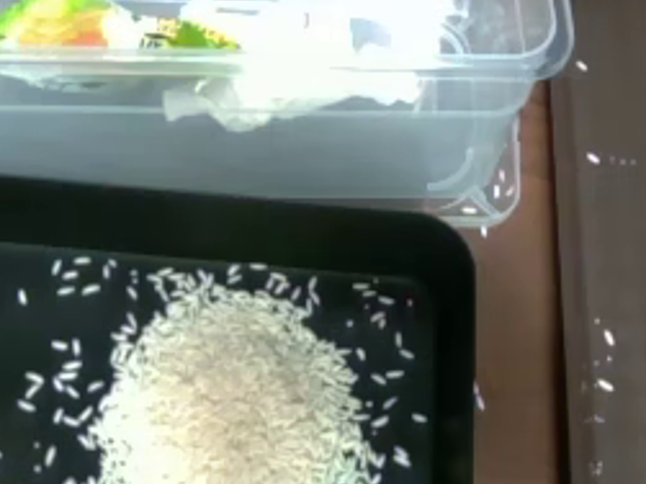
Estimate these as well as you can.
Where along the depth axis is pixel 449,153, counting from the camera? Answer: Around 33.7 centimeters.
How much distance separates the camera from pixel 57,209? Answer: Looks like 34.6 centimeters.
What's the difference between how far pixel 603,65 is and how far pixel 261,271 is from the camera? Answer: The gap is 5.7 centimeters.
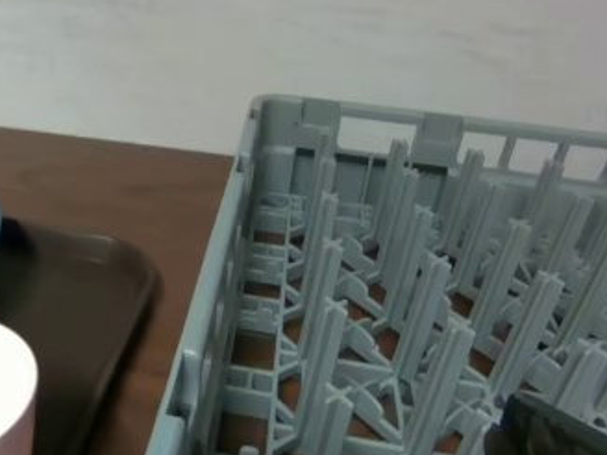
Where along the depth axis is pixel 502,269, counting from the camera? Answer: Around 37.7 centimeters.
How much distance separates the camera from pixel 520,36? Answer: Looks like 57.0 centimeters.
